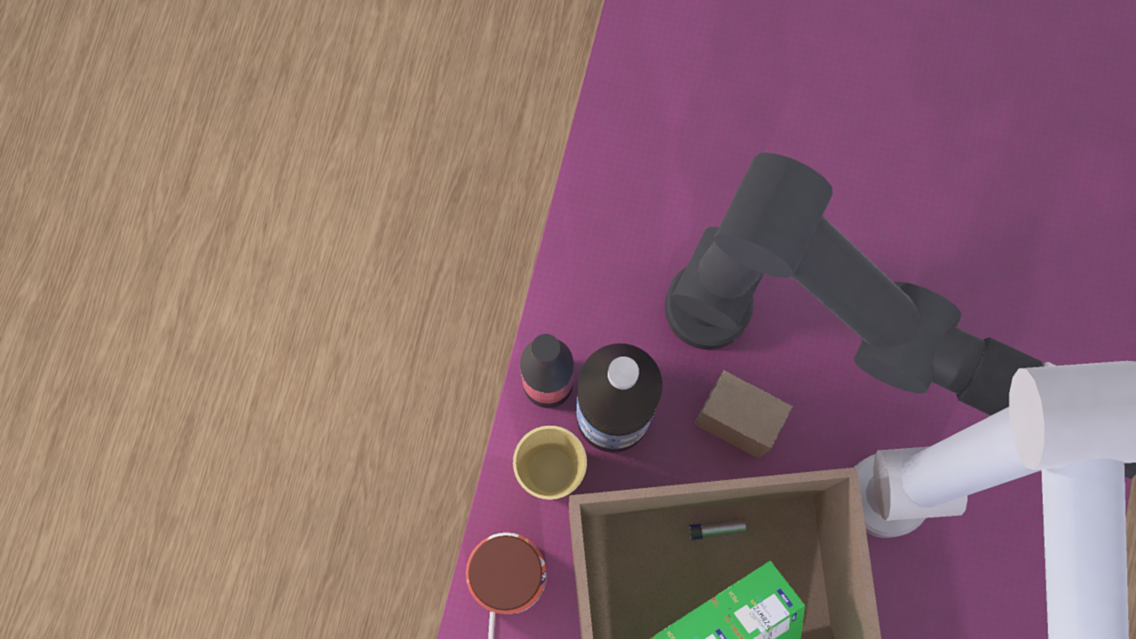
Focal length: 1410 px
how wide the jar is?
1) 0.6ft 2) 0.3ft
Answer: 2
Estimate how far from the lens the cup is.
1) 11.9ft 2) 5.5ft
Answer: 2
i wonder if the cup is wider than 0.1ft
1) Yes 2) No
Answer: 1
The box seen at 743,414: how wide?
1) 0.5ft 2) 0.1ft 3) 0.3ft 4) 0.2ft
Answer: 3
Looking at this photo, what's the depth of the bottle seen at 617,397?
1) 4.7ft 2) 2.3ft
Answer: 1
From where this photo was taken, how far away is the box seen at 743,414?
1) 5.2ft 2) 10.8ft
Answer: 1
